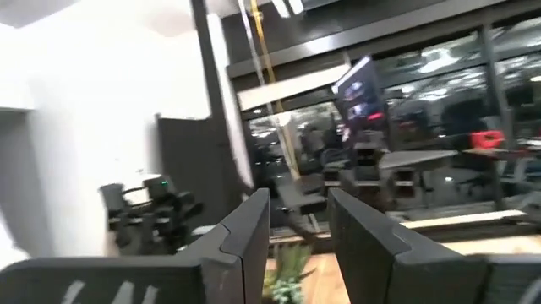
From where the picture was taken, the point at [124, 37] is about 127.9 in away.
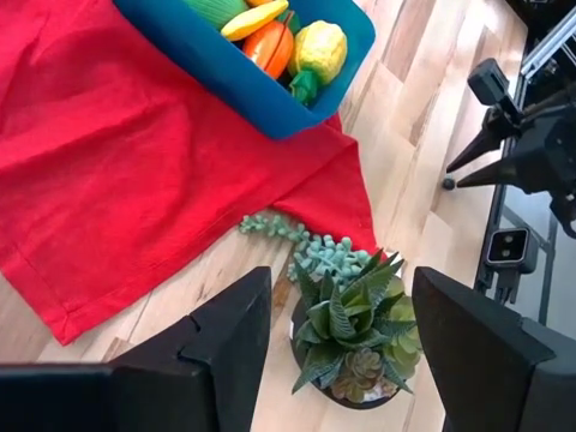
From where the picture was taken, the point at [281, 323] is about 12.5 in away.
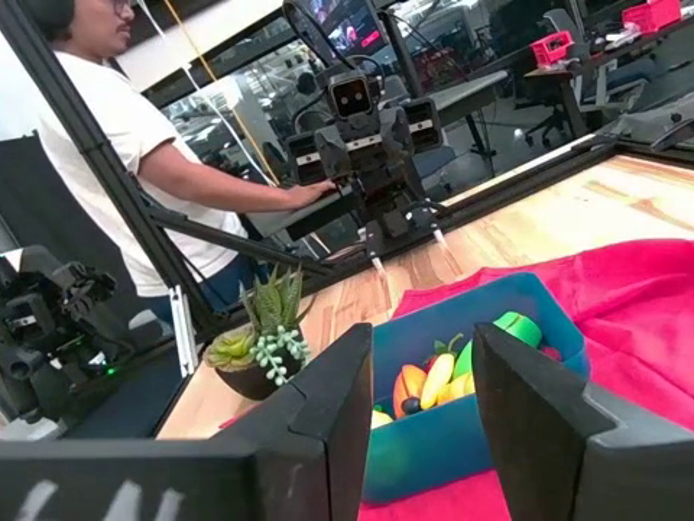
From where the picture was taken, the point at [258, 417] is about 2.6 in away.
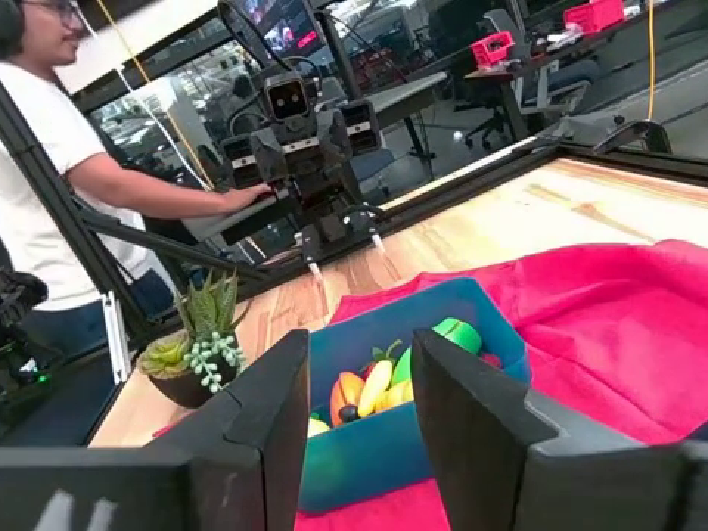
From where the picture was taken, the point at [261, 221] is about 45.7 in away.
